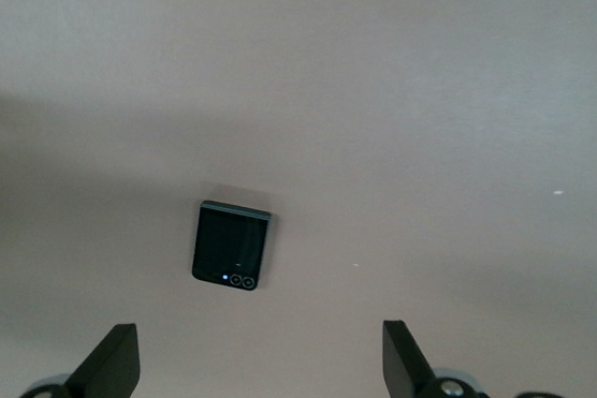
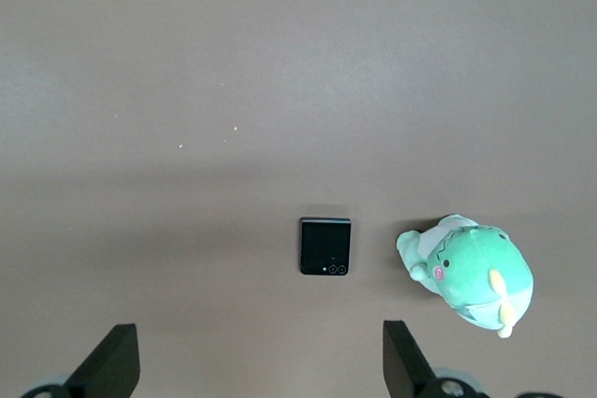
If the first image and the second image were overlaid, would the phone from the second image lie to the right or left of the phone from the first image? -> right
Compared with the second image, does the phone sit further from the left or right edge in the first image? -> right
